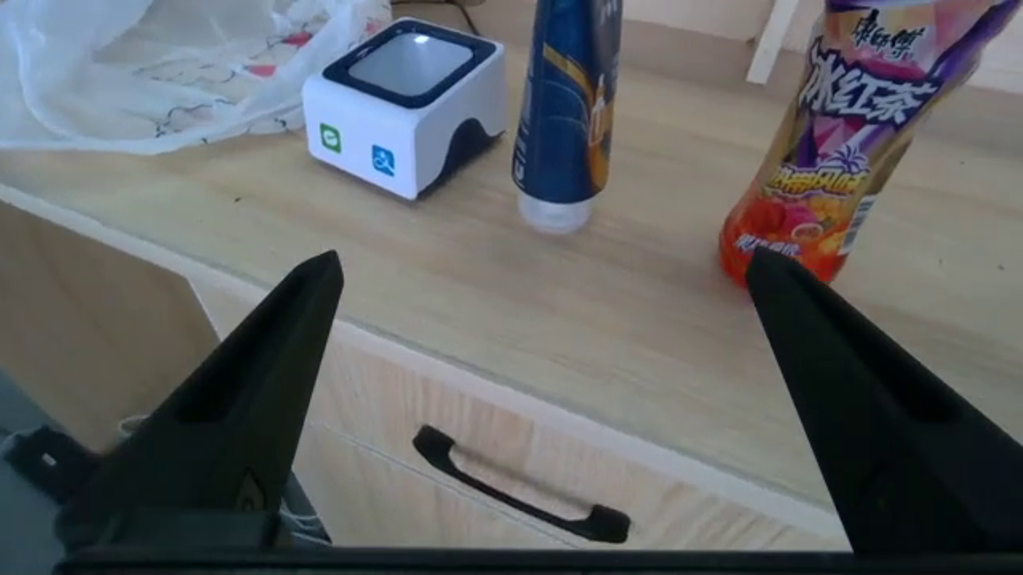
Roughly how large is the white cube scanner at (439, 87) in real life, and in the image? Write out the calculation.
Physical size ≈ 14.3 cm
Edge pixels: (327, 162), (501, 46)
Size in the image = √((501 − 327)² + (162 − 46)²) = 209 px
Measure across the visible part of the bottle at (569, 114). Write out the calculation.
Physical size ≈ 4.9 cm
Edge pixels: (522, 110), (611, 119)
Size in the image = √((611 − 522)² + (119 − 110)²) = 89 px
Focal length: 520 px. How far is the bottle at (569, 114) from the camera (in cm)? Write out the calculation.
Distance = focal length × physical size / size in the image = 520 × 4.9 / 89 = 28.6 cm
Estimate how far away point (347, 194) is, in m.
0.351
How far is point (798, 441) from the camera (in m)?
0.241
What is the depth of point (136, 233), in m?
0.318
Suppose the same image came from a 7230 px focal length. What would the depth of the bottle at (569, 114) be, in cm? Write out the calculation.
Distance = focal length × physical size / size in the image = 7230 × 4.9 / 89 = 398.1 cm
